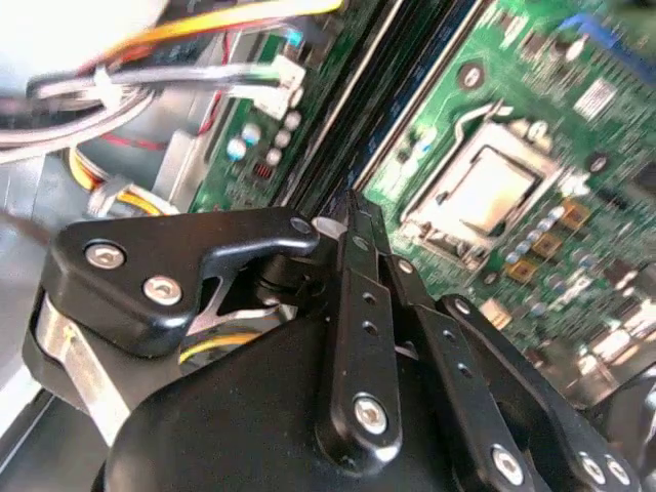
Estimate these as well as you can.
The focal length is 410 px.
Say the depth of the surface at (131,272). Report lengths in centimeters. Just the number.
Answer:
7.4
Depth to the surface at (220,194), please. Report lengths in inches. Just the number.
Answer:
7.8
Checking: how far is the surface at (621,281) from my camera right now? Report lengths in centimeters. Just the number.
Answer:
21.7
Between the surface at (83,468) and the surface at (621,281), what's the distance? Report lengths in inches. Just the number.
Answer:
11.4
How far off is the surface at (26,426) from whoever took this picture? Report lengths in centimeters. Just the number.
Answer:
17.1
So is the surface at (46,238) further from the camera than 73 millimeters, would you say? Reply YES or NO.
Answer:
YES
